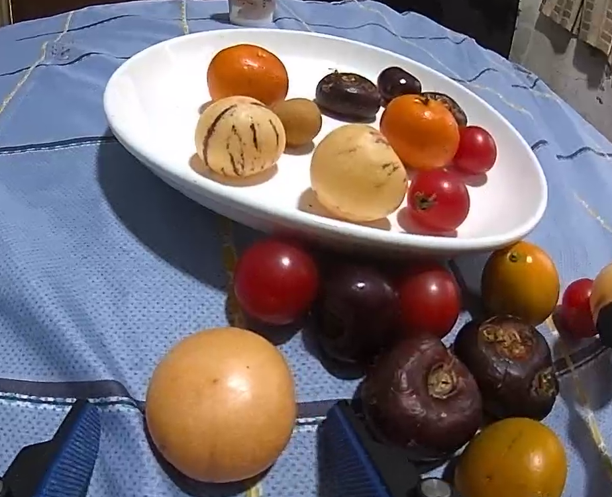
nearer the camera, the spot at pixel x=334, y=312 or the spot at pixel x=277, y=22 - the spot at pixel x=334, y=312
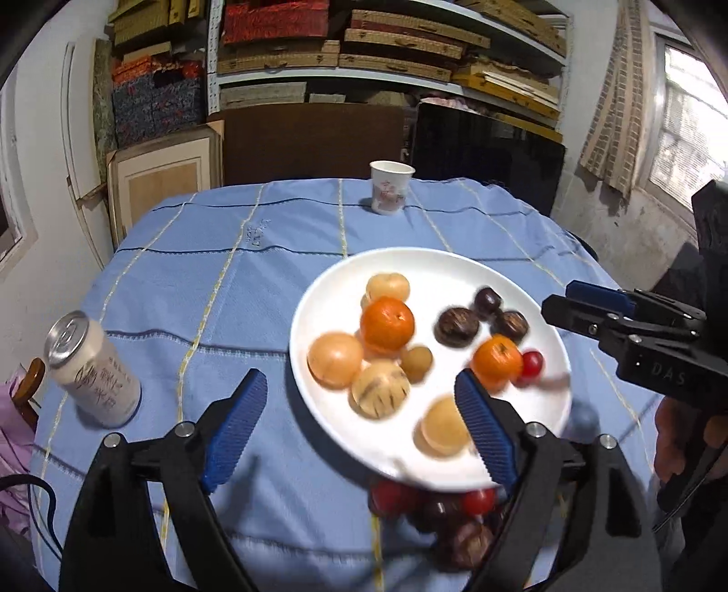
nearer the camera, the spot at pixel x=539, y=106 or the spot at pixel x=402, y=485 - the spot at pixel x=402, y=485
